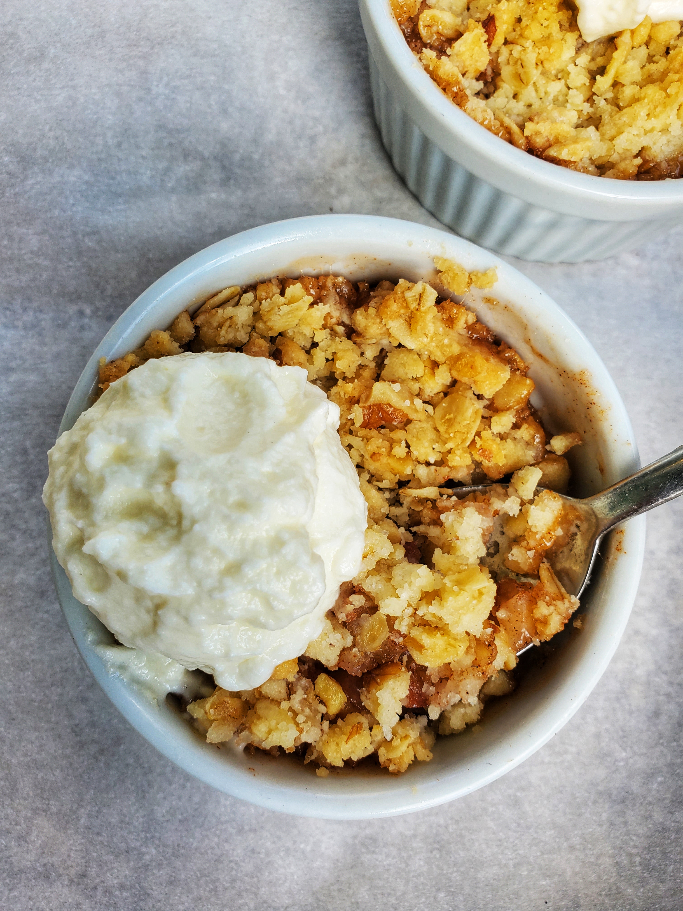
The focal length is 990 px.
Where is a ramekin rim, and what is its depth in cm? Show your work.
Pixel: (305, 793)
Edges: (323, 215), (351, 816)
Size in pixels = √((351 − 323)² + (816 − 215)²) = 602 px
True size ≈ 9.7 cm
Depth = focal length × true size / size in pixels = 990 × 9.7 / 602 = 16.0 cm
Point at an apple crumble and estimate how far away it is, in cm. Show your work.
Pixel: (417, 513)
Edges: (388, 283), (406, 768)
Size in pixels = √((406 − 388)² + (768 − 283)²) = 485 px
True size ≈ 8.1 cm
Depth = focal length × true size / size in pixels = 990 × 8.1 / 485 = 16.5 cm
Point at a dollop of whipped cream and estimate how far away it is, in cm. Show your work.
Pixel: (209, 511)
Edges: (147, 363), (272, 670)
Size in pixels = √((272 − 147)² + (670 − 363)²) = 331 px
True size ≈ 4.8 cm
Depth = focal length × true size / size in pixels = 990 × 4.8 / 331 = 14.4 cm
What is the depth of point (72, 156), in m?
0.209
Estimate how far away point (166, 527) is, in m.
0.141
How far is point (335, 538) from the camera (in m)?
0.148
